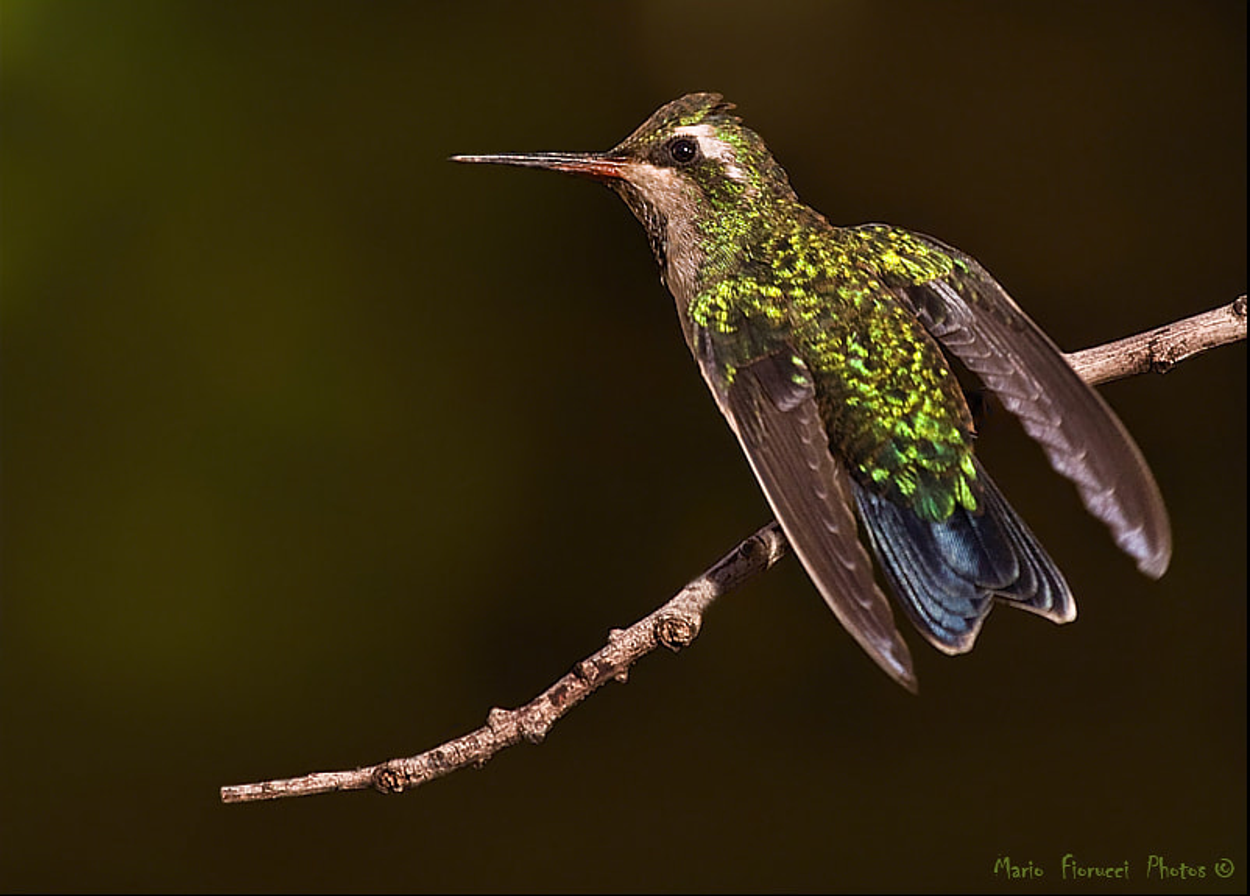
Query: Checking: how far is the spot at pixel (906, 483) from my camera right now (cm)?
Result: ~20 centimeters
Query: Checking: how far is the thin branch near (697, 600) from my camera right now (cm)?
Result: ~18 centimeters
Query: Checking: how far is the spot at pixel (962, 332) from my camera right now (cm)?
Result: ~20 centimeters
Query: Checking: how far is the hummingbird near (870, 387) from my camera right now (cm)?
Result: ~20 centimeters
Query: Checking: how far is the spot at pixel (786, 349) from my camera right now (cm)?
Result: ~20 centimeters
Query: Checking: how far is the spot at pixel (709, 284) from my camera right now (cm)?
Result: ~20 centimeters
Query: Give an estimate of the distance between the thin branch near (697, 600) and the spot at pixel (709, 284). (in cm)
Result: ~4 centimeters
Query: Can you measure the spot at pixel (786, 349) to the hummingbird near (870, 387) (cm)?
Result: ~1 centimeter
